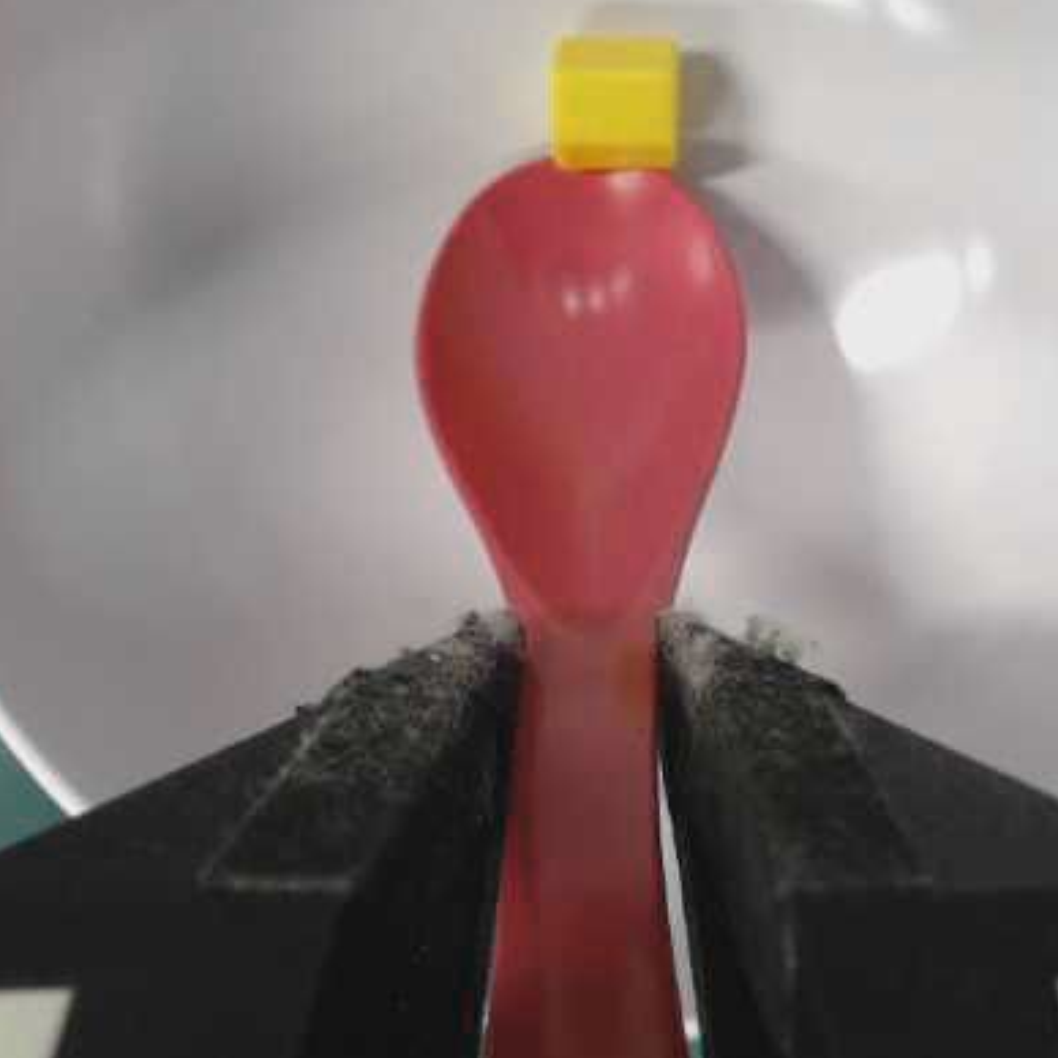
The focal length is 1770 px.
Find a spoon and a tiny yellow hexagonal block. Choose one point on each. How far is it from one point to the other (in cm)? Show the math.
Spoon: at (612, 391), depth ≈ 18.4 cm
Tiny yellow hexagonal block: at (617, 83), depth ≈ 19.5 cm
Gap across the image ≈ 3.5 cm
Depth gap = 19.5 - 18.4 = 1.1 cm
Straight-line distance = √(gap across the image² + depth gap²) = √(3.5² + 1.1²) = 3.7 cm
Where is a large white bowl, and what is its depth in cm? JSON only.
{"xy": [1053, 170], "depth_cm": 20.7}
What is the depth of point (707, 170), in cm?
22.2
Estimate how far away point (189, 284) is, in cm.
21.5
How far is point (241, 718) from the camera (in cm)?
20.8
